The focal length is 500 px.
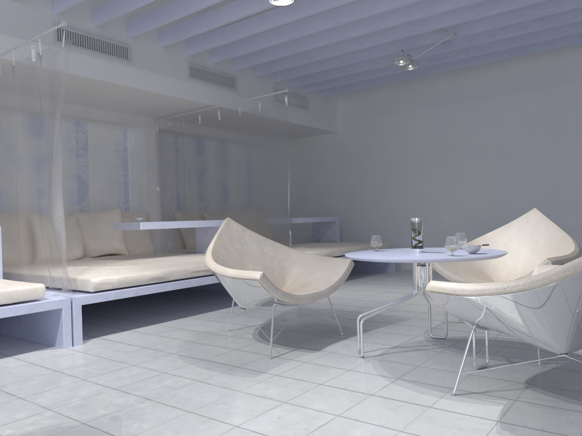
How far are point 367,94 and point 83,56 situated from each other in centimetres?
409

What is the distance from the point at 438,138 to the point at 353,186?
1404 mm

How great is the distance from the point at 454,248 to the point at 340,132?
5293 millimetres

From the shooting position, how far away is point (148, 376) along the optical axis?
242cm

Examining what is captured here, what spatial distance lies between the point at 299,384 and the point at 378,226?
199 inches

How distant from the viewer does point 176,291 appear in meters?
5.39

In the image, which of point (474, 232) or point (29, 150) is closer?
point (29, 150)

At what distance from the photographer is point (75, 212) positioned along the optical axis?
5450 mm

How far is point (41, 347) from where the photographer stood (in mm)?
3081

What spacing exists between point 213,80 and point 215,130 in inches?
22.0

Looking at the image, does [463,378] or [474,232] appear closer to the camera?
[463,378]

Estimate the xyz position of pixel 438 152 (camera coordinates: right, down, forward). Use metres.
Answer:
(1.92, -0.86, 6.57)

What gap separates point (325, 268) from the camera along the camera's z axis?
10.7 feet

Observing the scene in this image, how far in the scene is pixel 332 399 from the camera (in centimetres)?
204

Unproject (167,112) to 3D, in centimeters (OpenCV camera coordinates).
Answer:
(-141, -121, 574)

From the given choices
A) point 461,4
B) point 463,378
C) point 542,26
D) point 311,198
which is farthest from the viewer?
point 311,198

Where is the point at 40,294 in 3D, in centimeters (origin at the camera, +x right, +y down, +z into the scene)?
(-146, 45, 294)

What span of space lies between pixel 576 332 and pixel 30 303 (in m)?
2.73

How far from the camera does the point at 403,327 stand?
10.8 ft

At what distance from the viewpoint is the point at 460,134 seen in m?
6.39

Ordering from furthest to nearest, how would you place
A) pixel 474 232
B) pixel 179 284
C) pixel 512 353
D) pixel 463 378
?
pixel 474 232
pixel 179 284
pixel 512 353
pixel 463 378

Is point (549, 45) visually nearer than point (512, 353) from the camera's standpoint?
No

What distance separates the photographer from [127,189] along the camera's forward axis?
19.6 ft
